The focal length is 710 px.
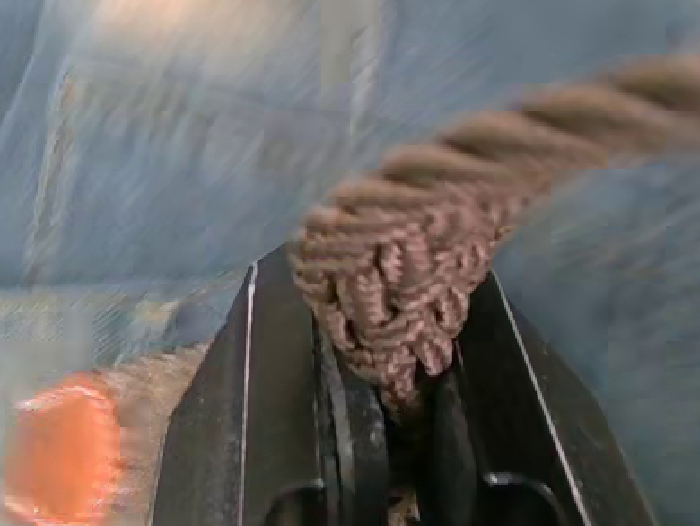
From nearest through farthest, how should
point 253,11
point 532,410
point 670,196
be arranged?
point 532,410 → point 670,196 → point 253,11

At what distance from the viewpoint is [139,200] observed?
141mm

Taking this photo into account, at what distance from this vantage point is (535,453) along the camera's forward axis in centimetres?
6.3

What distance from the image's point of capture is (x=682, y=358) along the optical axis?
0.092m

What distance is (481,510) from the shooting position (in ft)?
0.207

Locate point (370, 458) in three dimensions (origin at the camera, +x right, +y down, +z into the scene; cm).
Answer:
(0.2, 1.7, 6.4)

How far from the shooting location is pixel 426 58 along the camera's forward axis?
11.3cm

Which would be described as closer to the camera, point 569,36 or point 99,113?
point 569,36

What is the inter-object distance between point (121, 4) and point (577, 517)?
14.3cm

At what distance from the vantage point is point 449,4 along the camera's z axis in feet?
0.363

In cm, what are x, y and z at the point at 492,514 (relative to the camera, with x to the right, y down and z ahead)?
(1.2, 2.1, 6.3)

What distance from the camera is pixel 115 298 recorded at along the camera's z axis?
133 millimetres

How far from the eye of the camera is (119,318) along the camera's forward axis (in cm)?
13.1

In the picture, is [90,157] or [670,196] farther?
[90,157]

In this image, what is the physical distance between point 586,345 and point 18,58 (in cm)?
14.8

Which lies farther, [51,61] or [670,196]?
[51,61]

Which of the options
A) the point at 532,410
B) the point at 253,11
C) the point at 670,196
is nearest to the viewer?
the point at 532,410

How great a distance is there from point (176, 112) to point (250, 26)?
0.023 meters

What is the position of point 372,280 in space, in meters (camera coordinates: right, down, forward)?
(0.002, 0.002, 0.065)

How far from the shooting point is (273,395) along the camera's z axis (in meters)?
0.064

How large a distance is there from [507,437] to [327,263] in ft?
0.072

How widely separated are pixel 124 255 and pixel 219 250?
0.024 meters
